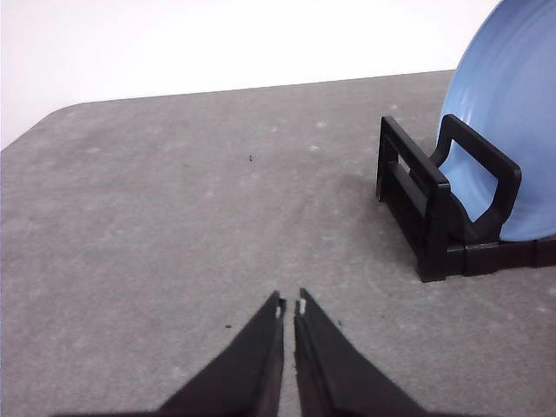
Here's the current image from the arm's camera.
What's the camera's distance to the spot at pixel [161, 122] in inches? Answer: 23.8
distance camera the black rack at [430, 221]
Report lengths in inches. Answer: 10.2
What depth does the camera see the spot at pixel [316, 253] at in inches? Answer: 12.4
I want the depth gap: how far behind the spot at pixel [270, 174] is the spot at pixel [218, 72] in inches? Answer: 9.7
